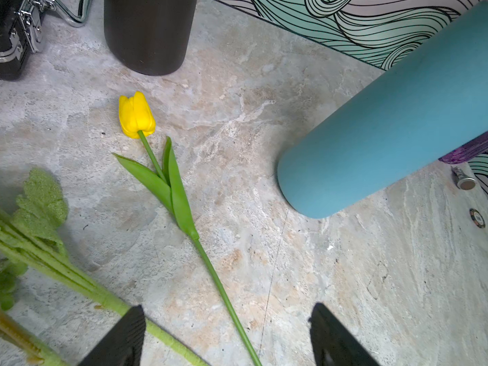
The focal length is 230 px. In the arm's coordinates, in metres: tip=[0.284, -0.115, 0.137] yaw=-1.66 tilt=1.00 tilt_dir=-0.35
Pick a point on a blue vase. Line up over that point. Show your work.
Blue vase: at (474, 75)
Where the gripper would land: (171, 311)
Gap right in the picture ≈ 0.146 m
Gap up in the picture ≈ 0.126 m
Picture right, in the arm's axes = (cos(yaw), sin(yaw)) = (cos(-1.66), sin(-1.66)) = (-0.089, -0.996)
Picture up, in the arm's axes = (-sin(yaw), cos(yaw)) = (0.996, -0.089)
Move = gap right × picture right + gap up × picture up = 0.146 × (-0.089, -0.996) + 0.126 × (0.996, -0.089) = (0.113, -0.157) m
Target = tip + move = (0.284, -0.115) + (0.113, -0.157) = (0.397, -0.272) m
Distance to move = √(0.113² + (-0.157)²) = 0.193 m
Already lined up (within 0.02 m)? 0.193 ≥ 0.02, so no
